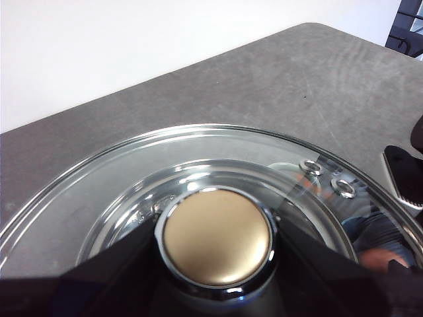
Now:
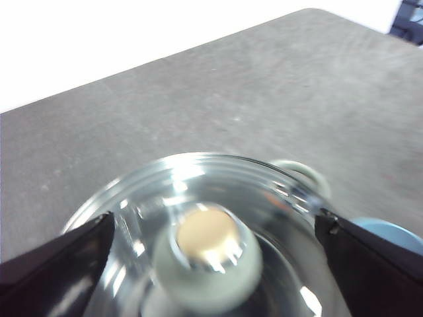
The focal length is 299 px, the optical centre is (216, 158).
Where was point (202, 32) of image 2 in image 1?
[207, 47]
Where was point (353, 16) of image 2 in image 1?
[351, 29]
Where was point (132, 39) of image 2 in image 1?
[142, 56]
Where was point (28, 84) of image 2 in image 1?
[47, 98]
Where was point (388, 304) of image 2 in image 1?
on the gripper
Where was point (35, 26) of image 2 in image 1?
[55, 46]
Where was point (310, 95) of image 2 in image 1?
[309, 104]
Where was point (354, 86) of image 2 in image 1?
[350, 96]
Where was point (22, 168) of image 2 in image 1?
[44, 175]
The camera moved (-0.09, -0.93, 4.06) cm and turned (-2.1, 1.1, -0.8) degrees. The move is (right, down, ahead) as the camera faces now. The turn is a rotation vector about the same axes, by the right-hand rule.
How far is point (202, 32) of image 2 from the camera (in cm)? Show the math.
Match in image 1: (207, 47)
Lens distortion: small
Corrected for the turn = (207, 47) rotated by (2.1, -1.1, 0.8) degrees = (203, 34)
Disparity in y = 34 - 32 = 2 px, too small to triangulate
Depth by eye ~ 75.5 cm
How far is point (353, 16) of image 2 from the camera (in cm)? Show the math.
Match in image 1: (351, 29)
Lens distortion: small
Corrected for the turn = (351, 29) rotated by (2.1, -1.1, 0.8) degrees = (348, 19)
Disparity in x = 348 - 353 = -5 px, too small to triangulate
Depth by eye ~ 113.8 cm
